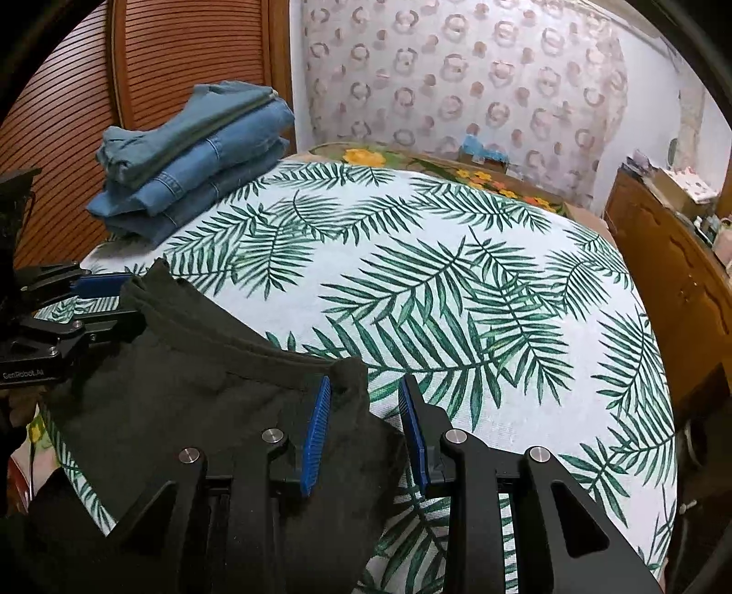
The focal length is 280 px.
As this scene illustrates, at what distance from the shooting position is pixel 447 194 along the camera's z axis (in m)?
0.30

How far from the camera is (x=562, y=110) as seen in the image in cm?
107.5

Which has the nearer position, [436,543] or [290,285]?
[436,543]

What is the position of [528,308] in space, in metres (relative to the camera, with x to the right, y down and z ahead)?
(0.118, -0.006, 0.183)

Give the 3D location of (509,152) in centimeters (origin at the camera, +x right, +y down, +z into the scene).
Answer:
(93.8, -104.8, 145.1)

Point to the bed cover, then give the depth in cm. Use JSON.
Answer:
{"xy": [458, 274], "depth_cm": 20.4}

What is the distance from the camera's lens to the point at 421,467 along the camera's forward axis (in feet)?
0.23

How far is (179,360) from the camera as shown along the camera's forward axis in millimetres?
141

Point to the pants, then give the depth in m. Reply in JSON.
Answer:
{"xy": [183, 411], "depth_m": 0.122}

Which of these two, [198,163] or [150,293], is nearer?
[150,293]

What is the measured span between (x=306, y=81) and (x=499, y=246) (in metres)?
2.19

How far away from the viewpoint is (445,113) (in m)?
1.45

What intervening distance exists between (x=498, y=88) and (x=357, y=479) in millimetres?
1989

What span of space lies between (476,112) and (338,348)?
1.91 m

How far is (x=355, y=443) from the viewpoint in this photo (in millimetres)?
116

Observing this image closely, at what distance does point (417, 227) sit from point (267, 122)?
0.814 feet

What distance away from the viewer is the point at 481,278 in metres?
0.20

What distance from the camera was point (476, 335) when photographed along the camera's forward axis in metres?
0.17

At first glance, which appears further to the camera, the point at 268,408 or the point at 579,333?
the point at 579,333
